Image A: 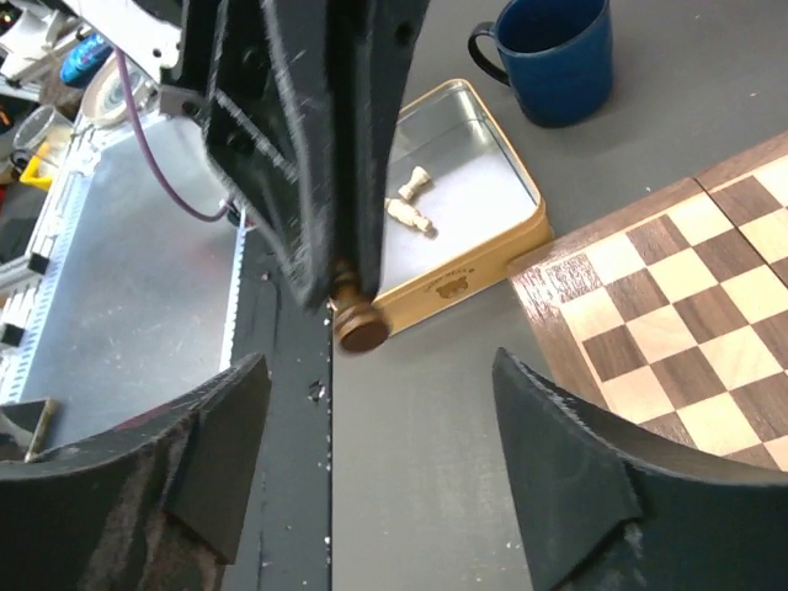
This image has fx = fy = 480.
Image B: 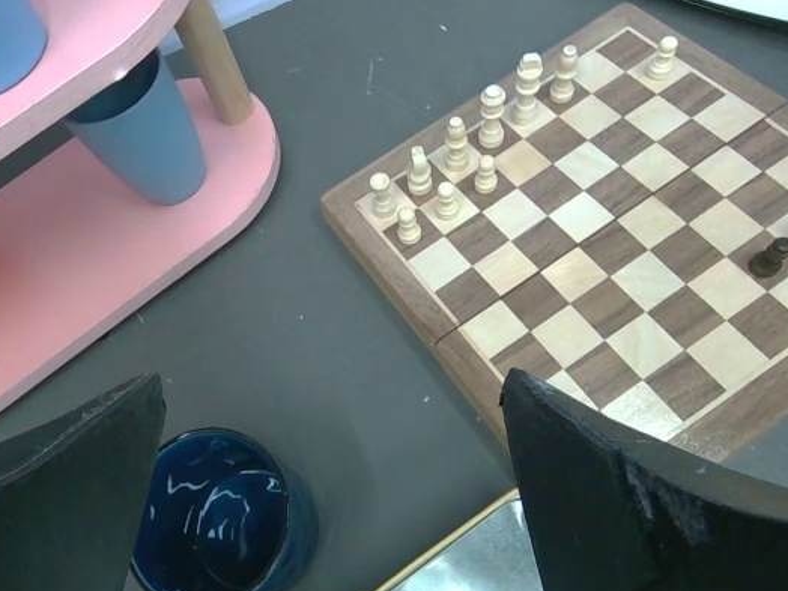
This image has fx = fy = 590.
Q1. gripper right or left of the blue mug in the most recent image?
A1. Right

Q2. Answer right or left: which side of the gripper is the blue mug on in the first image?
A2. Right

